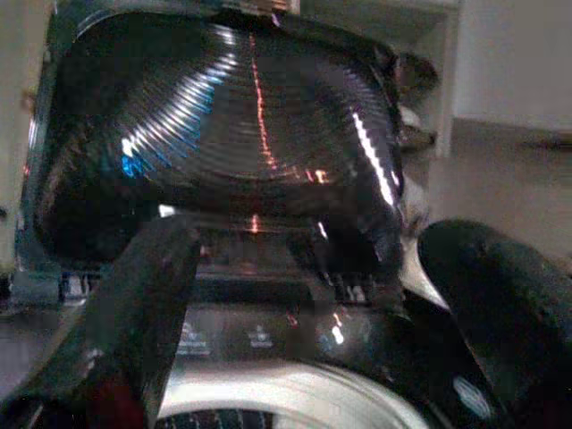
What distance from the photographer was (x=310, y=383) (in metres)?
0.44

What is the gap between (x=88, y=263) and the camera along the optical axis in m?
0.40

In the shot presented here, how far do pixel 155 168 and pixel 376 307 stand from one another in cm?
34.0

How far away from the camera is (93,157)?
40.4 centimetres

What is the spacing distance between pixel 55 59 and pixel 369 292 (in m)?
0.47

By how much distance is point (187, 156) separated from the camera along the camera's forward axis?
45.6cm

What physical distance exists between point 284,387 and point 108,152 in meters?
0.34

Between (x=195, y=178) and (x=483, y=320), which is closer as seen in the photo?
(x=483, y=320)

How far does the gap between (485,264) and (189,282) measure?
6.6 cm

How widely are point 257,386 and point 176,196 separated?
251mm

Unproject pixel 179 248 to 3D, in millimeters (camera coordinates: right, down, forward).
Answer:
(-24, 9, 81)

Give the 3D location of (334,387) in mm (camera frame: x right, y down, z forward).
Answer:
(59, 216, 441)

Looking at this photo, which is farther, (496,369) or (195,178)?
(195,178)

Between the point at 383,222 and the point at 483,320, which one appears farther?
the point at 383,222

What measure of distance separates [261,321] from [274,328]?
0.063ft

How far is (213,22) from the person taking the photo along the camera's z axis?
451mm

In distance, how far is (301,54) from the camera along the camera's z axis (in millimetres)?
478

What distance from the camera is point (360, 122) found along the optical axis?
49.5 centimetres

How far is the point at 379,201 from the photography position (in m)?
0.50

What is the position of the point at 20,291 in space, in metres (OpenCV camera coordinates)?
(-0.284, 0.087, 0.386)

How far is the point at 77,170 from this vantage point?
399 mm
